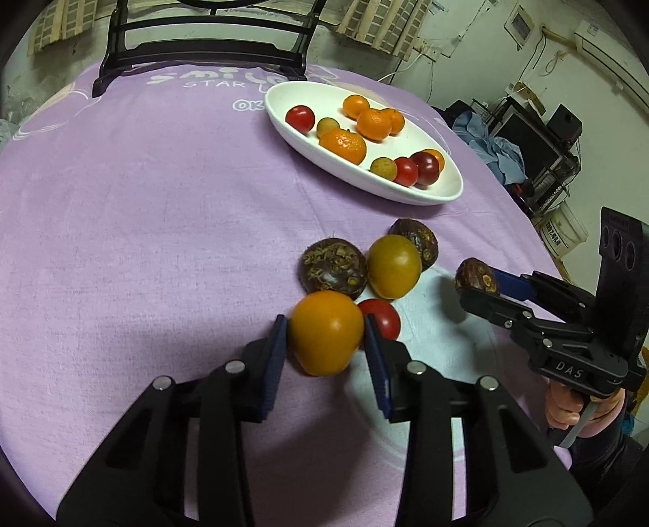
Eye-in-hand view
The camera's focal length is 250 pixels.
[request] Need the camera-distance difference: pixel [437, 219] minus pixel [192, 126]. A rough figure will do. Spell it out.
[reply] Five centimetres
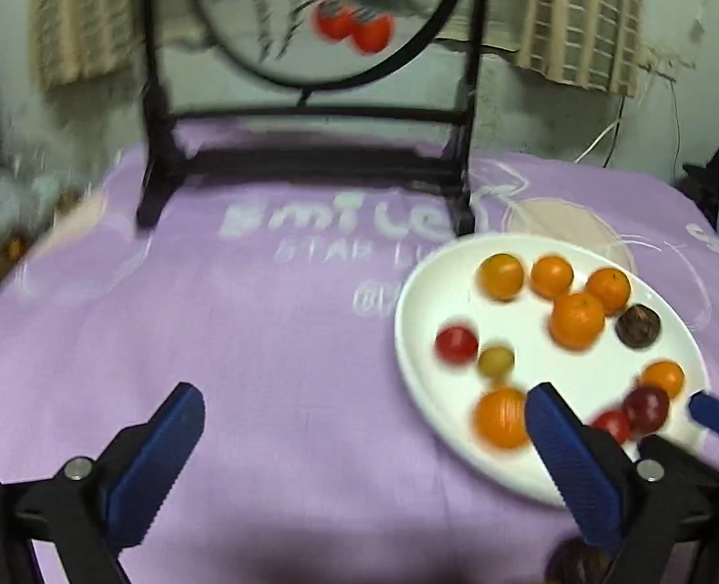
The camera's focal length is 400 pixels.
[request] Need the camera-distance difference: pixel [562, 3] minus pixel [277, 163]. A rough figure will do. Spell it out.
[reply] Sixteen centimetres
